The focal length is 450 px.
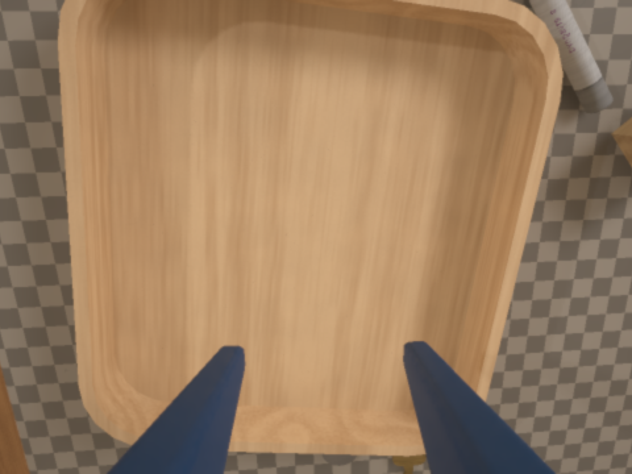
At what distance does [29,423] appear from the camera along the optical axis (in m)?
0.260

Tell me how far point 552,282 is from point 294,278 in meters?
0.148

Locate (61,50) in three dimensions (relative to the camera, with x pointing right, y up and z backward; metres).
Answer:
(-0.098, 0.072, -0.175)

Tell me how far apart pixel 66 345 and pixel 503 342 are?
0.248 m

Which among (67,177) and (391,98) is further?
(391,98)

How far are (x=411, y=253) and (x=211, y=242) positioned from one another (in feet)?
0.347

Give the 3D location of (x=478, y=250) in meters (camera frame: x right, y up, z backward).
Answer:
(0.089, -0.008, -0.242)

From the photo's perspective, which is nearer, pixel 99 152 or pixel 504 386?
pixel 99 152

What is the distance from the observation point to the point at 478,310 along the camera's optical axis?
239mm

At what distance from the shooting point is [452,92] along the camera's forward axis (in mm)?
216

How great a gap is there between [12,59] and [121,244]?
95 millimetres

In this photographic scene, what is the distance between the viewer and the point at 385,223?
234 millimetres

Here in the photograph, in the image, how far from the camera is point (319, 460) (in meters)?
0.281

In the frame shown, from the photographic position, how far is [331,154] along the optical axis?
8.72 inches

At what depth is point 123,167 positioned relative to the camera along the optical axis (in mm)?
217

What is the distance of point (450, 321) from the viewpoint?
0.832ft
